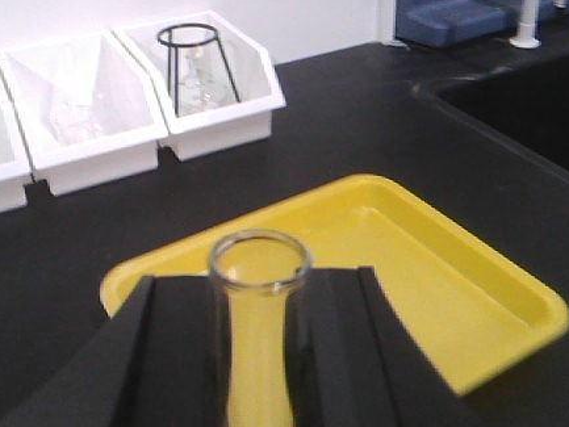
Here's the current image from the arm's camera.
The point at (457, 246) vs the point at (365, 74): is the first one nearer the camera?
1) Yes
2) No
1)
From the camera, how far is the tray near (454, 276)?
1) 632 millimetres
2) 888 millimetres
1)
I'd like the distance from the camera to the point at (107, 82).
1) 891 millimetres
2) 1823 millimetres
1)
Quick sanity check: the point at (75, 230) more than 300 millimetres out from the camera?
1) No
2) Yes
2)
What's the range from the camera to the point at (22, 25)?
1) 1194 millimetres
2) 1705 millimetres
3) 836 millimetres
3)
Estimate depth: the point at (54, 164).
1) 170 millimetres
2) 707 millimetres
3) 346 millimetres
2)
If I'm looking through this camera, how far away is the point at (317, 128)?
1) 876 millimetres
2) 479 millimetres
1)
What's the as-the-crow-flies distance from the point at (107, 82) to the tray near (454, 276)?
1) 543 millimetres
2) 1027 millimetres
1)
